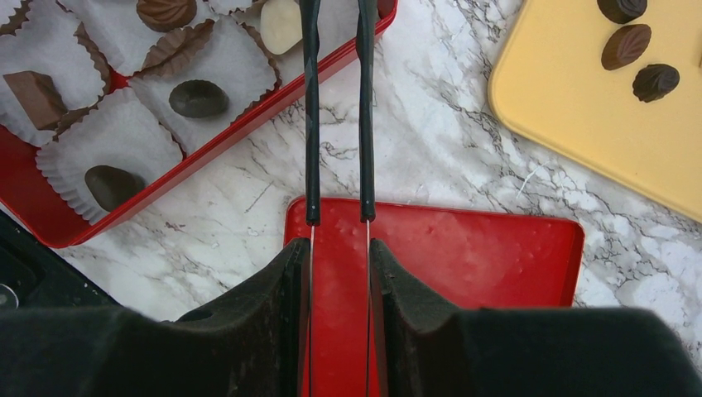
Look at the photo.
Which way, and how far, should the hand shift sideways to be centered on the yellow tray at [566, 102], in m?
Right by 0.175 m
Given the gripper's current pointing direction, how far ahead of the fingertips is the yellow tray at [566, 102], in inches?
6.3 in
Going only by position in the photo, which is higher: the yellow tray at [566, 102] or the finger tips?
The yellow tray at [566, 102]
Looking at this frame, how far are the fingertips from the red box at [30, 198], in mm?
199 mm
